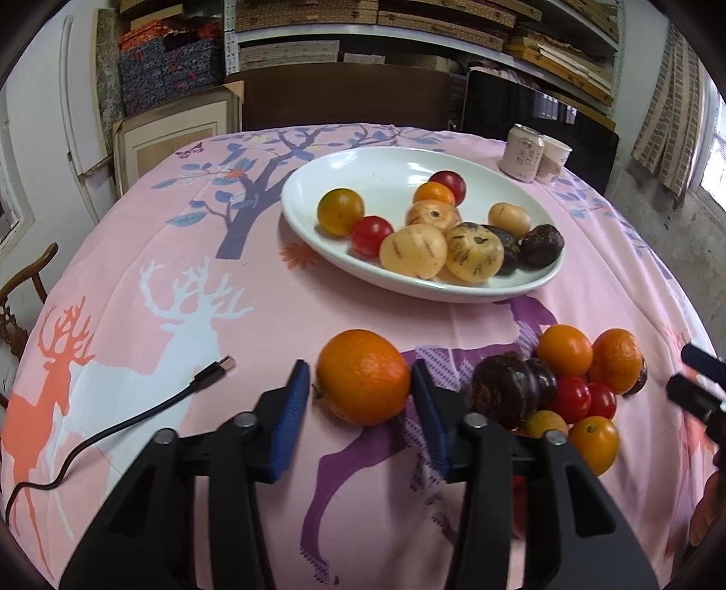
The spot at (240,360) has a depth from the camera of 14.8 cm.
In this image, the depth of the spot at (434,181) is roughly 22.5 cm.
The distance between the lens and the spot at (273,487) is 10.4 cm.
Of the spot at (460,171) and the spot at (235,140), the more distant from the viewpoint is the spot at (235,140).
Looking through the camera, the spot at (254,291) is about 18.3 cm away.
